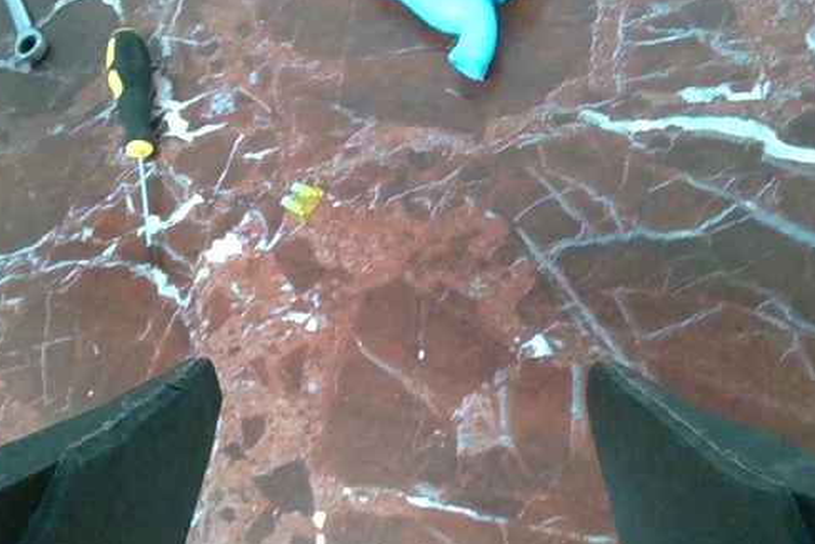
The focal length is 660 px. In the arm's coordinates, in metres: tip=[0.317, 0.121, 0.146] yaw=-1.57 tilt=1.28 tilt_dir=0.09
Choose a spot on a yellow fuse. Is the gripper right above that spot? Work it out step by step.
Yellow fuse: pixel (299, 202)
Going straight down, the gripper lands at: (486, 456)
Gap right in the picture ≈ -0.090 m
Gap up in the picture ≈ 0.130 m
Picture right, in the arm's axes = (cos(yaw), sin(yaw)) = (cos(-1.57), sin(-1.57)) = (0.001, -1.000)
Picture up, in the arm's axes = (-sin(yaw), cos(yaw)) = (1.000, 0.001)
Move = gap right · picture right + gap up · picture up = -0.090 · (0.001, -1.000) + 0.130 · (1.000, 0.001) = (0.130, 0.090) m
New position = tip + move = (0.317, 0.121) + (0.130, 0.090) = (0.447, 0.211) m
Distance to move = √(0.130² + 0.090²) = 0.158 m
Lined up (within 0.02 m)? 0.158 ≥ 0.02, so no
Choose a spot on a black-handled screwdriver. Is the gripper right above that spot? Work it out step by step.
Black-handled screwdriver: pixel (129, 62)
Going straight down, the gripper lands at: (486, 456)
Gap right in the picture ≈ -0.196 m
Gap up in the picture ≈ 0.228 m
Picture right, in the arm's axes = (cos(yaw), sin(yaw)) = (cos(-1.57), sin(-1.57)) = (0.001, -1.000)
Picture up, in the arm's axes = (-sin(yaw), cos(yaw)) = (1.000, 0.001)
Move = gap right · picture right + gap up · picture up = -0.196 · (0.001, -1.000) + 0.228 · (1.000, 0.001) = (0.228, 0.196) m
New position = tip + move = (0.317, 0.121) + (0.228, 0.196) = (0.545, 0.317) m
Distance to move = √(0.228² + 0.196²) = 0.301 m
Lined up (within 0.02 m)? 0.301 ≥ 0.02, so no
